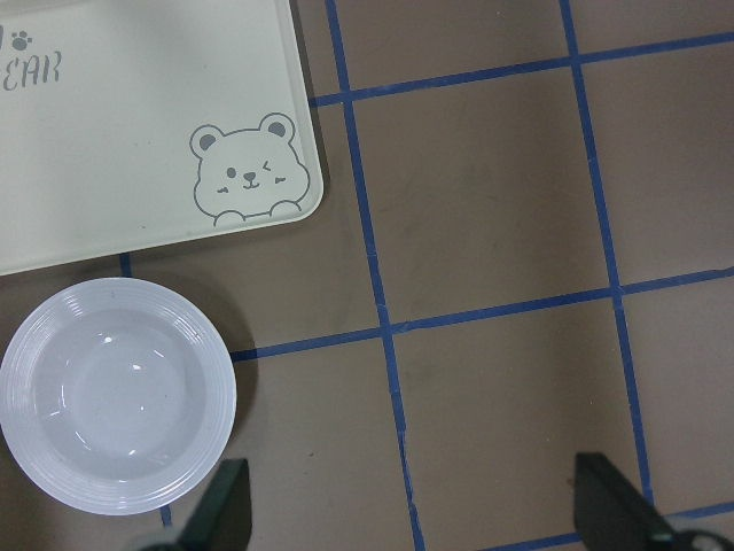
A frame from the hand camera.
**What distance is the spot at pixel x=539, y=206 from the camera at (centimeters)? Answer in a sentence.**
Its depth is about 54.2 centimetres.

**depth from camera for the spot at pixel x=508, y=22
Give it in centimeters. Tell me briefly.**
Somewhere near 54.2 centimetres.

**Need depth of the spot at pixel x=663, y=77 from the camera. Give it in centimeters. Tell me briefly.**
Looks like 54.7 centimetres.

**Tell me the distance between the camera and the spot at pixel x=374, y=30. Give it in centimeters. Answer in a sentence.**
I'd estimate 53.8 centimetres.

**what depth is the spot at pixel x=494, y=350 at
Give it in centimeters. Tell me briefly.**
54.0 centimetres or so.

